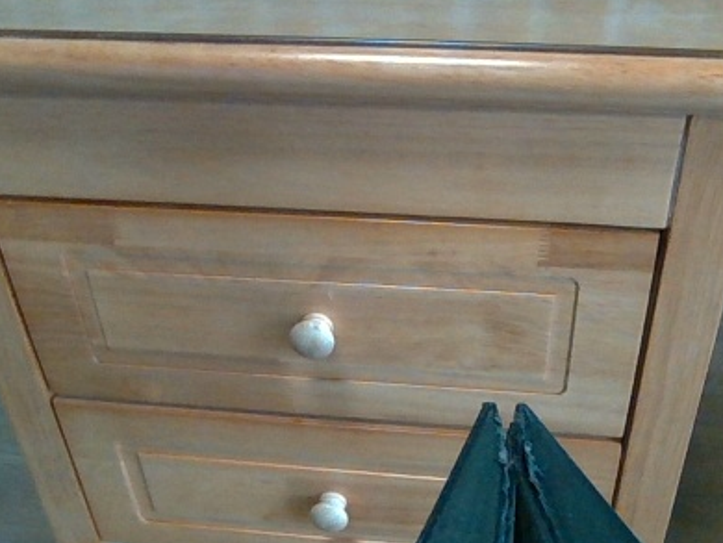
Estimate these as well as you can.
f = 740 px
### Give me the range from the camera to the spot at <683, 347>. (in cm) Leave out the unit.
40.2

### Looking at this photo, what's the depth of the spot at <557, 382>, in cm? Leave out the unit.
43.4

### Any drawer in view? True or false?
true

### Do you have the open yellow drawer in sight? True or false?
false

